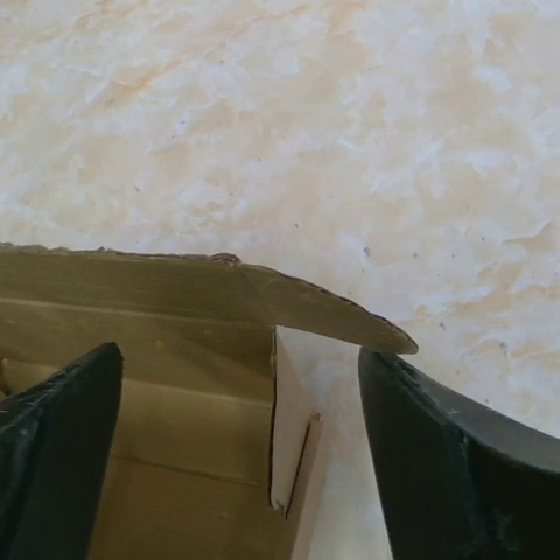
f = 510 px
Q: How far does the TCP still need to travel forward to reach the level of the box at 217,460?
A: 12 mm.
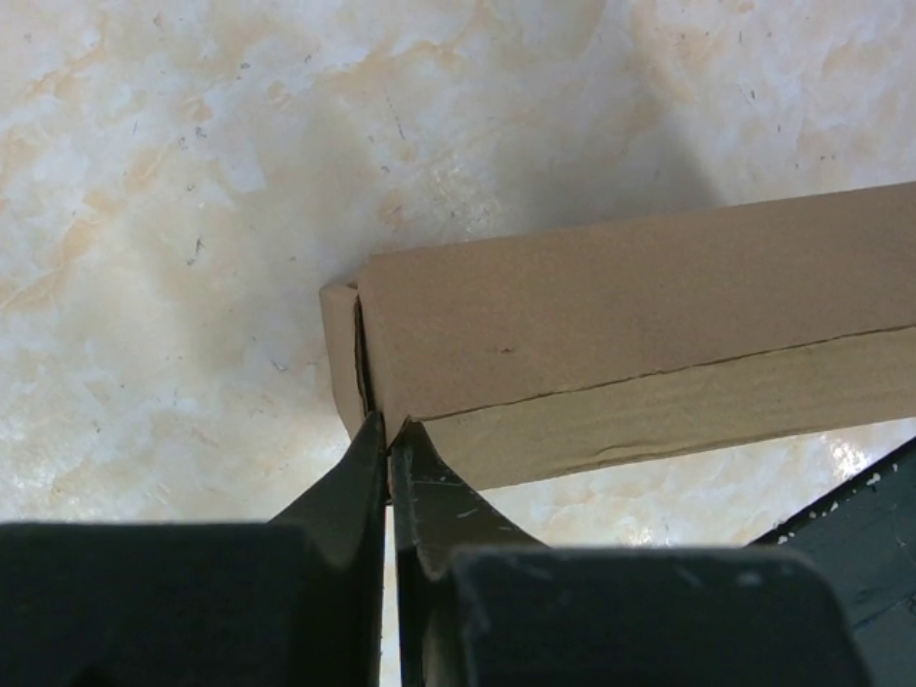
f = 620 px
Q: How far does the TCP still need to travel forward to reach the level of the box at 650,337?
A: 11 mm.
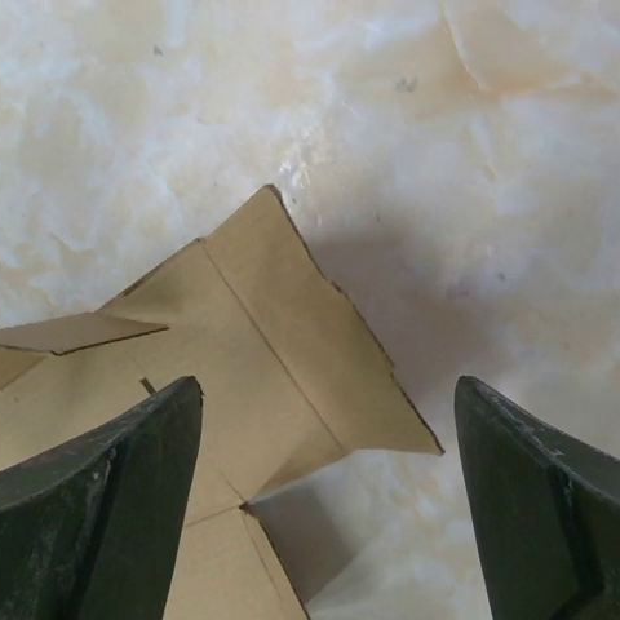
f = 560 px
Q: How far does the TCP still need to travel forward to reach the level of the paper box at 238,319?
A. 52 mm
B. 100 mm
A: A
